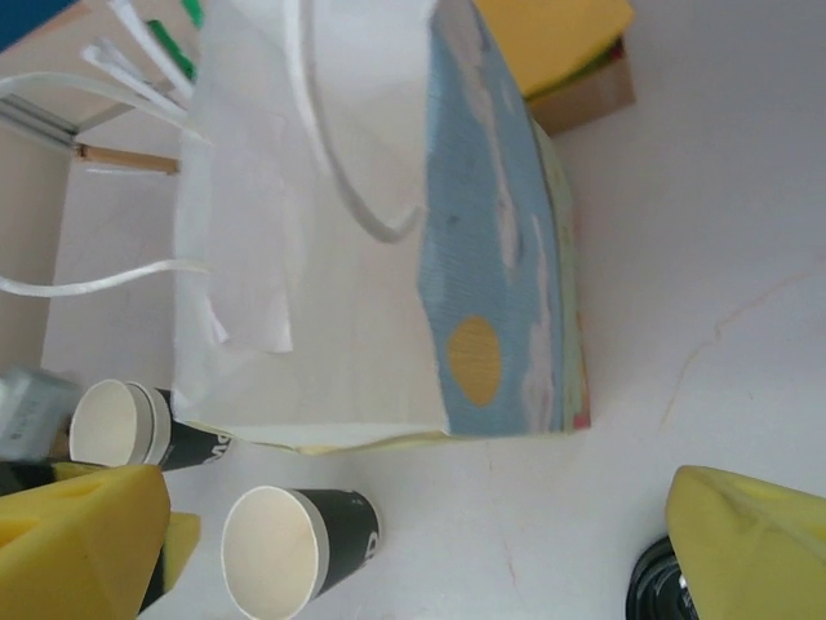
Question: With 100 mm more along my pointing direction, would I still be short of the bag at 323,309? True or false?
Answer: true

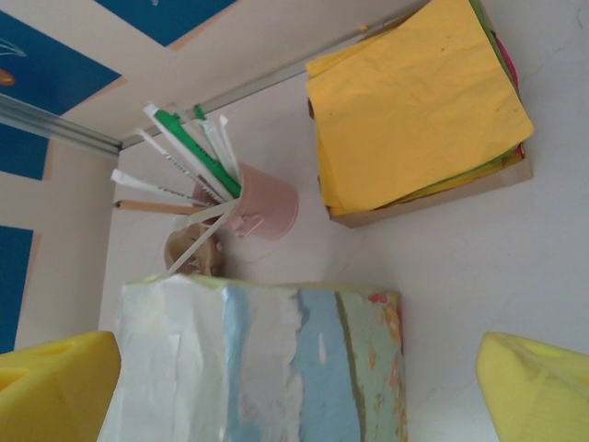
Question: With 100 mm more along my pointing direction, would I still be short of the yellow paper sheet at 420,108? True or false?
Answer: true

